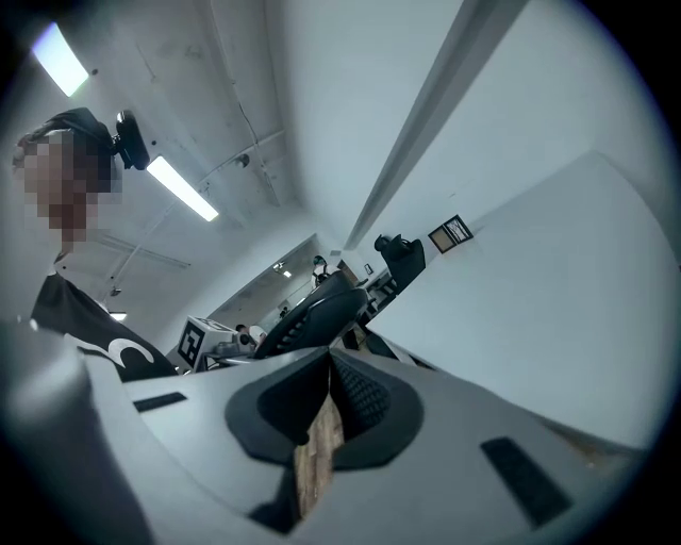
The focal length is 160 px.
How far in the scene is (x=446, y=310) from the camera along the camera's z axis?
0.41 m

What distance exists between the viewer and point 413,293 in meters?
0.72

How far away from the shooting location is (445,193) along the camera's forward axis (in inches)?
35.49

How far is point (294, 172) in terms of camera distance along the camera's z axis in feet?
7.58

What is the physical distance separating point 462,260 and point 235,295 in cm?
332.9

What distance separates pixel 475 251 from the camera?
0.55 meters

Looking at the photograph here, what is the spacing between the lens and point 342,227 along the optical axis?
2306mm

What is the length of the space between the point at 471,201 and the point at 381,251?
46.72 inches

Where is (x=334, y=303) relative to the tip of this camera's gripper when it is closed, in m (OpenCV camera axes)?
(0.002, -0.018, 0.060)

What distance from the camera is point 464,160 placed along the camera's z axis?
653 mm

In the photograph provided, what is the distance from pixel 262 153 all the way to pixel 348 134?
1.38 meters

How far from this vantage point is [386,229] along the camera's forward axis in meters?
1.73

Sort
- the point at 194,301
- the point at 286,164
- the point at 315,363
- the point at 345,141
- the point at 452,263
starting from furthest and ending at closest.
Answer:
the point at 194,301 > the point at 286,164 > the point at 345,141 > the point at 452,263 > the point at 315,363

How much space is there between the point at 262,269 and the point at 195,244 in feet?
4.57

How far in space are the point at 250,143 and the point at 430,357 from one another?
8.186ft

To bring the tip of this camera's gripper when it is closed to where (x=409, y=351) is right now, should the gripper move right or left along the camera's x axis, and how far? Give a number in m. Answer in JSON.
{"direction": "right", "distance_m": 0.195}

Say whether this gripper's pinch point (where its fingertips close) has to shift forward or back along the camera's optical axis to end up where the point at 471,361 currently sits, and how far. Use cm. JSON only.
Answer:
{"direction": "forward", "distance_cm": 10.8}

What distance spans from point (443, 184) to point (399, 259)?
0.66 metres

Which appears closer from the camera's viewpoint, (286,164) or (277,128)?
(277,128)

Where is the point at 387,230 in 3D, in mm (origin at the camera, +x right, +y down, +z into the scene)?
(534, -445, 1714)

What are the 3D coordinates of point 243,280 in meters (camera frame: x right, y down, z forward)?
(-1.799, 0.185, 2.739)

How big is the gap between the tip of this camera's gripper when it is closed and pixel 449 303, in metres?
0.47

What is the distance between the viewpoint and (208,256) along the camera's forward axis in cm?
268.1

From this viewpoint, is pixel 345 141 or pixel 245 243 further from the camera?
pixel 245 243

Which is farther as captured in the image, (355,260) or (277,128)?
(355,260)

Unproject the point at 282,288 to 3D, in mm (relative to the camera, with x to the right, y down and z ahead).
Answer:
(-1516, 490, 4122)

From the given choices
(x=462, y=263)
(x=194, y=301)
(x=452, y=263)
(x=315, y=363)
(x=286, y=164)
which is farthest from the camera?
(x=194, y=301)
